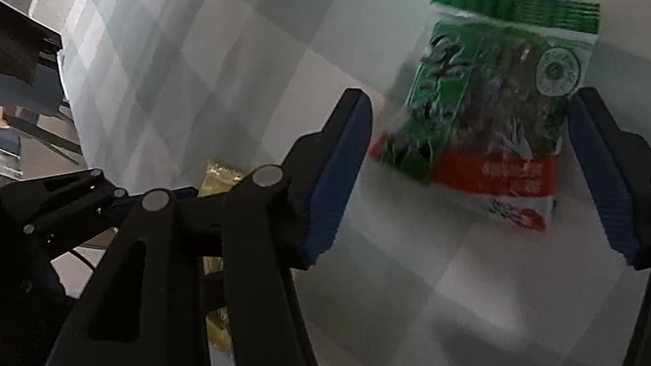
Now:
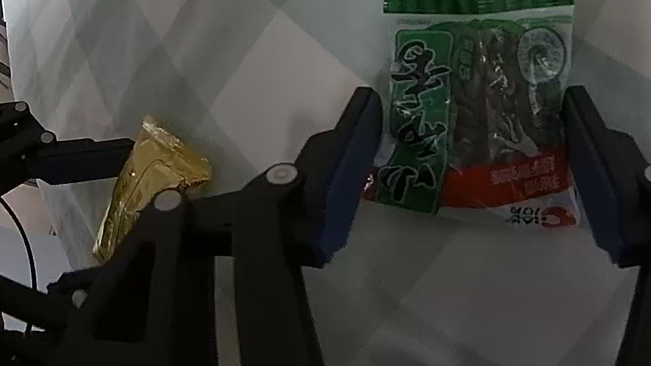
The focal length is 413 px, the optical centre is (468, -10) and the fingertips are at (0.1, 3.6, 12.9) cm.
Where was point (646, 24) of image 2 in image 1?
[630, 4]
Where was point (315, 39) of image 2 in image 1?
[341, 67]
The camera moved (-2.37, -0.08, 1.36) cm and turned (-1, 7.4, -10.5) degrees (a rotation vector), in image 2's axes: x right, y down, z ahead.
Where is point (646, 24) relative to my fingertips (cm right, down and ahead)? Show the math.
Match in image 1: (630, 4)
Lens distortion: small
Without the rotation = (630, 4) rotated by (1, -7.4, 10.5) degrees = (567, 20)
Parallax in x = 567 − 646 = -79 px
Pixels from centre = 567 − 468 = 99 px
Depth = (focal length × move right − pixels from centre × move ahead) / parallax = (413 × (-2.37) − 99 × 1.36) / (-79) = (-978.81 − 134.64) / (-79) = -1113.45 / (-79) = 14.1 cm
Right of the camera ≈ 6.5 cm
Down from the camera ≈ 1.2 cm
From the fingertips = (right, down, depth) − fingertips = (6.5, 1.2, 14.1) − (0.1, 3.6, 12.9) = (6.4, -2.4, 1.2) cm
Between the fingers? no
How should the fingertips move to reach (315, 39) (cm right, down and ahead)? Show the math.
Match in image 1: (341, 67)
Lens distortion: small
Without the rotation = (341, 67) rotated by (1, -7.4, 10.5) degrees = (268, 33)
Parallax in x = 268 − 315 = -47 px
Pixels from centre = 268 − 468 = -200 px
Depth = (focal length × move right − pixels from centre × move ahead) / parallax = (413 × (-2.37) − (-200) × 1.36) / (-47) = (-978.81 − (-272)) / (-47) = -706.81 / (-47) = 15.0 cm
Right of the camera ≈ -5.9 cm
Down from the camera ≈ 1.9 cm
From the fingertips = (right, down, depth) − fingertips = (-5.9, 1.9, 15.0) − (0.1, 3.6, 12.9) = (-6.0, -1.7, 2.1) cm
Between the fingers? no
